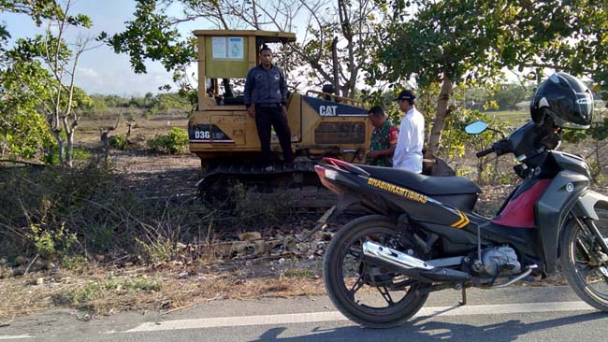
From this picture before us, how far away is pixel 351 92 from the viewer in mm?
11414

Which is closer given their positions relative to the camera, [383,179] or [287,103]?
[383,179]

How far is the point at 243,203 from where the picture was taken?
24.1ft

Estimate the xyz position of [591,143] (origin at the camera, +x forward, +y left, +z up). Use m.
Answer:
(9.76, -5.42, 0.52)

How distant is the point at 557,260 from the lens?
3.98 metres

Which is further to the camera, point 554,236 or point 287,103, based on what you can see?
point 287,103

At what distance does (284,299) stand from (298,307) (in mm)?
238

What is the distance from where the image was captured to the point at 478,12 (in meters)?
8.20

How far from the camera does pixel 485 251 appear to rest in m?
3.83

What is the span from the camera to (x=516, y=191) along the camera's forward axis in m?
4.12

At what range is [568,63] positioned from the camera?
333 inches

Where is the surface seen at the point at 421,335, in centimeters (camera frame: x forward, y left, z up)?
(372, -84, -119)

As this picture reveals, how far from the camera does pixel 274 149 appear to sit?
27.8ft

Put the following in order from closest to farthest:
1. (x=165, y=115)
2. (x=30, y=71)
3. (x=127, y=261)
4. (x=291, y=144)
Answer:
1. (x=127, y=261)
2. (x=291, y=144)
3. (x=30, y=71)
4. (x=165, y=115)

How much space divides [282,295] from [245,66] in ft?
15.2

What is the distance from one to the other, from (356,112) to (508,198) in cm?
460

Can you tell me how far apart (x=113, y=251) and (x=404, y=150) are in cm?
354

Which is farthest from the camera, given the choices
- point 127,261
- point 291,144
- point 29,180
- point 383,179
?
point 291,144

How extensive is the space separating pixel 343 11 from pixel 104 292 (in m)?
8.14

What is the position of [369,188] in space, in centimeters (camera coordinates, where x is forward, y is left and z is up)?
(374, -48, -12)

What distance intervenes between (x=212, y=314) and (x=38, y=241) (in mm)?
2788

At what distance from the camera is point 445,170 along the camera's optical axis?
7992 millimetres

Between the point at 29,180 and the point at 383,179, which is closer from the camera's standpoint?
the point at 383,179
